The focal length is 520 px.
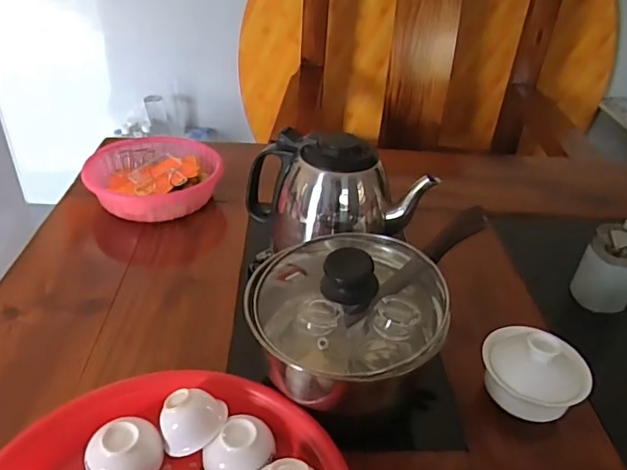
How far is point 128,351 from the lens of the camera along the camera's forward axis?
18.94 inches

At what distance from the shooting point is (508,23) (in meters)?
1.49

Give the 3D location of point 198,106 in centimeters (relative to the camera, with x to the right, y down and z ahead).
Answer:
(-40.6, -45.5, 184.9)

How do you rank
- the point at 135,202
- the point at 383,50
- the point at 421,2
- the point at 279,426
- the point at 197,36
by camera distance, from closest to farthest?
the point at 279,426, the point at 135,202, the point at 421,2, the point at 383,50, the point at 197,36

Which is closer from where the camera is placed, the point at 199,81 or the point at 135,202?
the point at 135,202

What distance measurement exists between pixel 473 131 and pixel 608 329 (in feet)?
3.92

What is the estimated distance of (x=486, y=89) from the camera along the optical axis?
63.16 inches

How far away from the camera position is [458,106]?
1684 millimetres

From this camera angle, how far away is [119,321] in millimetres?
508

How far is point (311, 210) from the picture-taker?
537 millimetres

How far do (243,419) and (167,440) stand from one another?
5.7 cm

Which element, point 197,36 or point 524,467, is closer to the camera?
point 524,467

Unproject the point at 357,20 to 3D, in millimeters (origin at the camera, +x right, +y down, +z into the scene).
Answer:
(128, -632, 1532)

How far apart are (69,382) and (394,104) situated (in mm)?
1219

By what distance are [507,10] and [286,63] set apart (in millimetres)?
658

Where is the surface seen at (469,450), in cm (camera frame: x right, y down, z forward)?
(12.5, 17.3, 41.2)

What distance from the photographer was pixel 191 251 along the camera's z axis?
1.959ft

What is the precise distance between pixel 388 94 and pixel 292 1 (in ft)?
1.26

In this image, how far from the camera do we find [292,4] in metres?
1.50

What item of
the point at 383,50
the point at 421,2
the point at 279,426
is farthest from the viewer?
the point at 383,50

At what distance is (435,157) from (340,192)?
37.56 inches

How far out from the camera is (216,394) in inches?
16.16

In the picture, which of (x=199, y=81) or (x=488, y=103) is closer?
(x=488, y=103)
